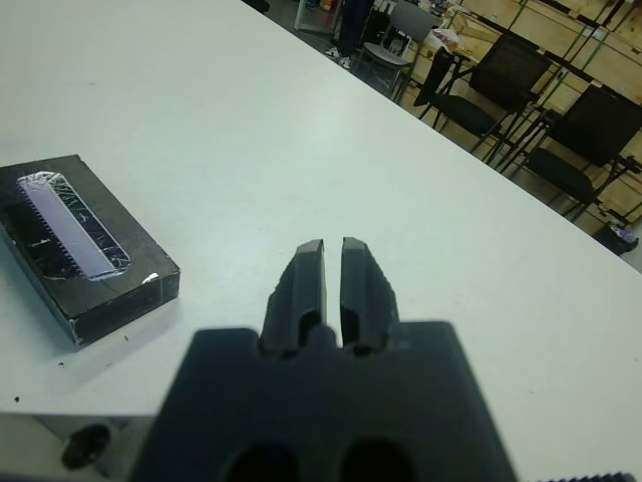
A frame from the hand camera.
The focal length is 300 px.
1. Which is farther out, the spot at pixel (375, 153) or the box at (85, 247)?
spot at pixel (375, 153)
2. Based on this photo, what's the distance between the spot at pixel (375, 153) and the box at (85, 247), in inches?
13.1
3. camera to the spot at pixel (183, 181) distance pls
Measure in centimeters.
24.3
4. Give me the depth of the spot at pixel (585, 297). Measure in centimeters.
33.0
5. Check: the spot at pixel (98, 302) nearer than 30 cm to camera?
Yep
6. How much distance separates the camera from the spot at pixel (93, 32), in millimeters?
364
